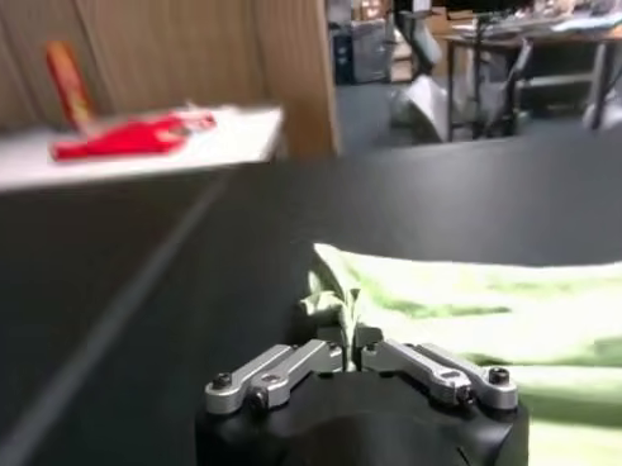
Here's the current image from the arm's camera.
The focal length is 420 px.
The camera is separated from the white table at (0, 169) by 0.83 m.
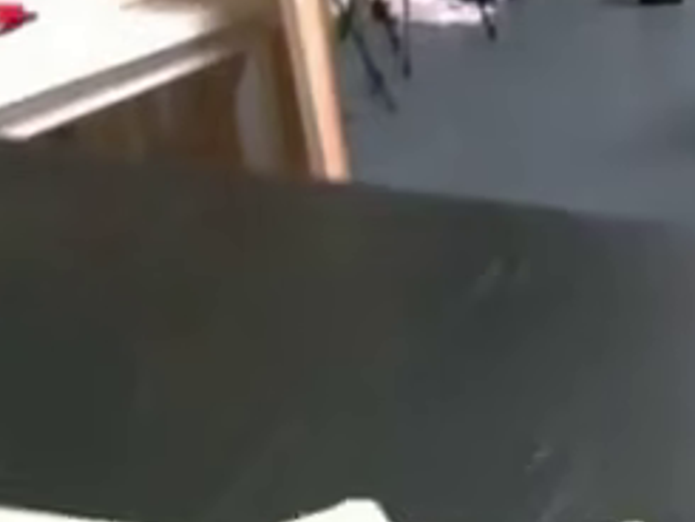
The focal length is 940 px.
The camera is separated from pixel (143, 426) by 0.42 m.
